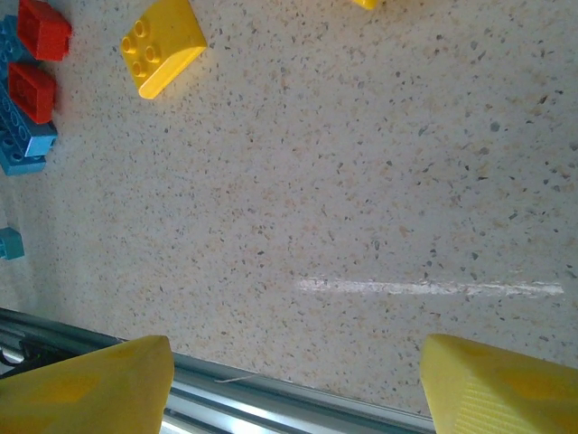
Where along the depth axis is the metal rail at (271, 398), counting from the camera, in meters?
0.272 m

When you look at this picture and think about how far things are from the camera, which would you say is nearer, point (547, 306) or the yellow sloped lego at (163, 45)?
Point (547, 306)

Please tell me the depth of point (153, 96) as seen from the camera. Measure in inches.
9.6 in

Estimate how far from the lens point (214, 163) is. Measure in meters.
0.234 m

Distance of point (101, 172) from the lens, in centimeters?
30.9 cm

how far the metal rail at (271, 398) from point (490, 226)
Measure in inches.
8.1 in

